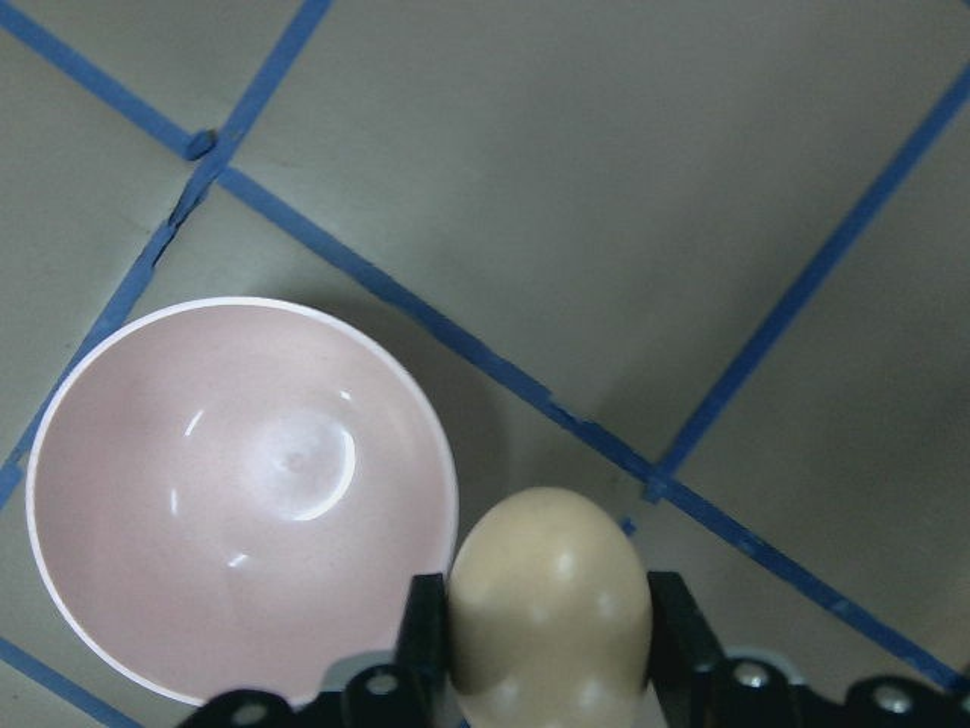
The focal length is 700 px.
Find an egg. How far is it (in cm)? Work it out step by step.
Pixel: (550, 615)
Edge pixels: (449, 608), (650, 608)
Apparent size = 650 - 449 = 201 px
True size ≈ 3.9 cm
Distance from the camera = focal length · true size / apparent size = 700 · 3.9 / 201 = 13.6 cm
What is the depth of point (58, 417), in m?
0.279
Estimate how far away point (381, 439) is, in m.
0.307
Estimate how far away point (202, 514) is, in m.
0.322
